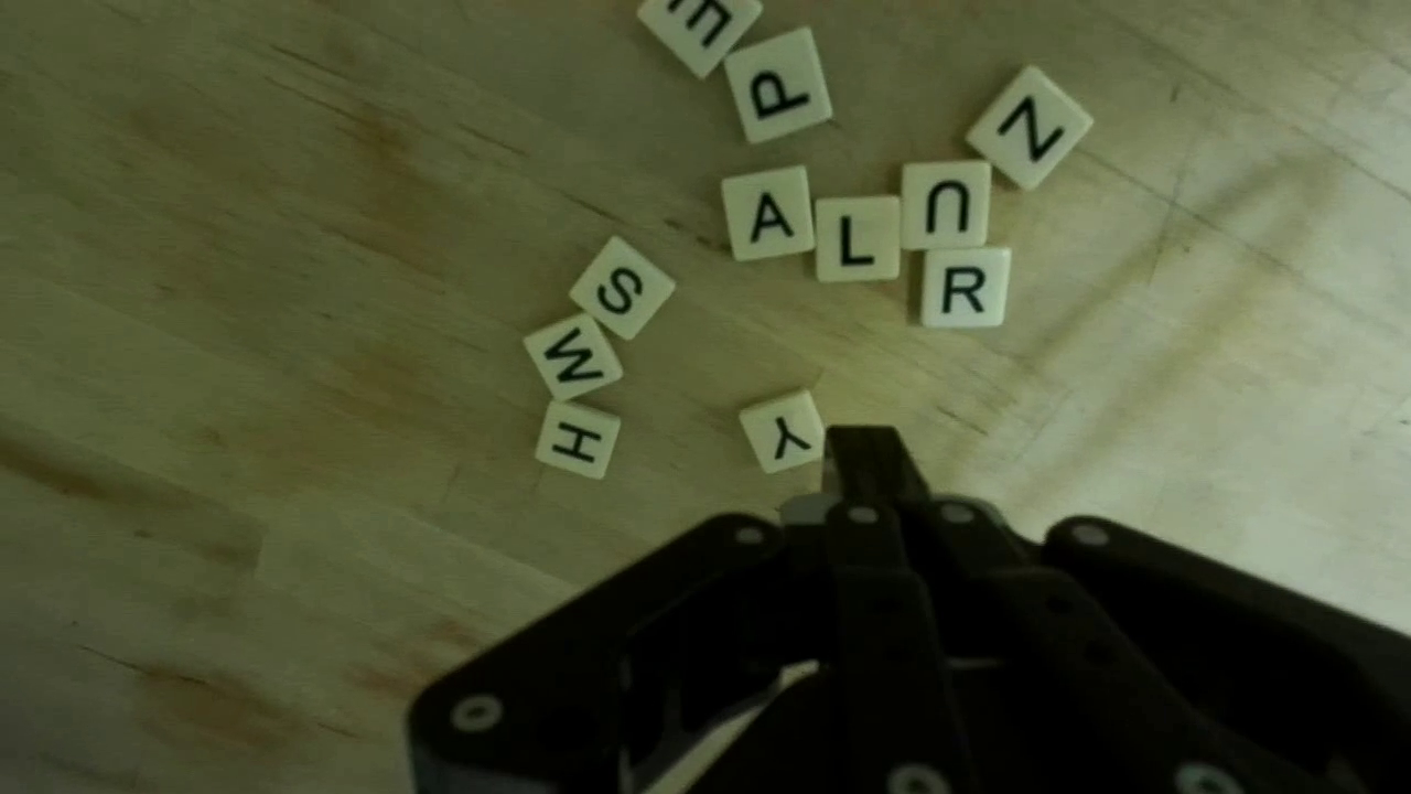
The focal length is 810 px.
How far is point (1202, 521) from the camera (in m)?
0.21
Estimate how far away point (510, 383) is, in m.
0.21
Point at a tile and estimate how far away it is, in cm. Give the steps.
Location: (1031, 128)
Edge pixels: (996, 99), (1063, 159)
Size in the image = sqrt((1063 - 996)^2 + (159 - 99)^2) = 90 px
True size ≈ 1.9 cm
Depth = focal length * true size / size in the image = 810 * 1.9 / 90 = 17.1 cm
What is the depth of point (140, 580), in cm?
24.6
